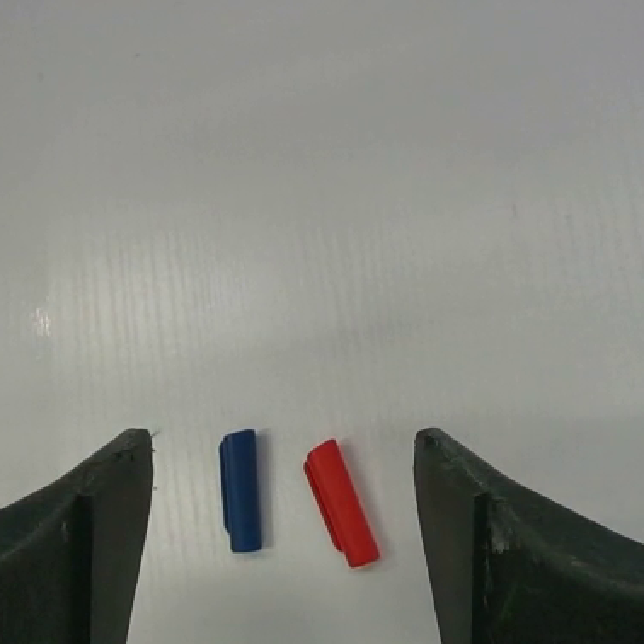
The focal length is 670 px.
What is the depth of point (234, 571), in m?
0.235
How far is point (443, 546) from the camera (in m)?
0.122
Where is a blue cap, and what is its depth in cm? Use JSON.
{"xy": [239, 445], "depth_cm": 23.2}
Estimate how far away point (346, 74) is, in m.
0.247
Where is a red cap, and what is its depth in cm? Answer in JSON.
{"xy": [327, 474], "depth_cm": 22.2}
